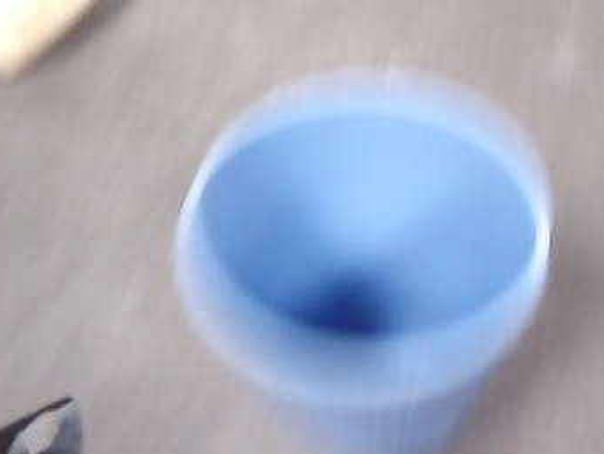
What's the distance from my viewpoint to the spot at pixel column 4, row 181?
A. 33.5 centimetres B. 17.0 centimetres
A
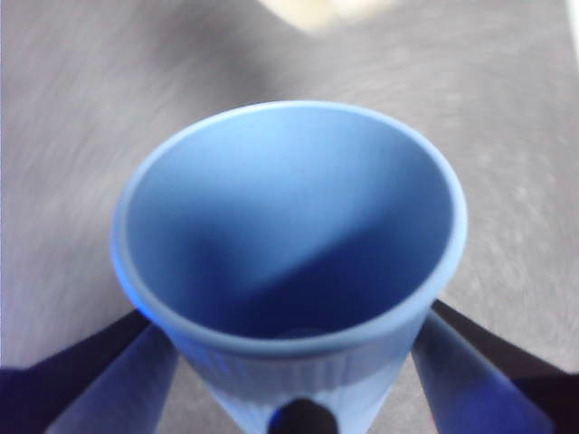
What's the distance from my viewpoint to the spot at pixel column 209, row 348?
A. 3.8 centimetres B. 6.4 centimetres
B
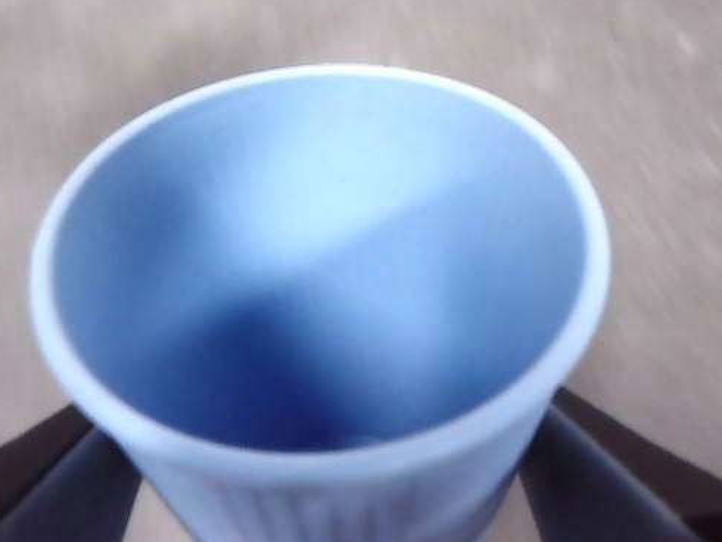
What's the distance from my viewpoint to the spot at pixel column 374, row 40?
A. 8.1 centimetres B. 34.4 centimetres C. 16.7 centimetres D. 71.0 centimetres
B
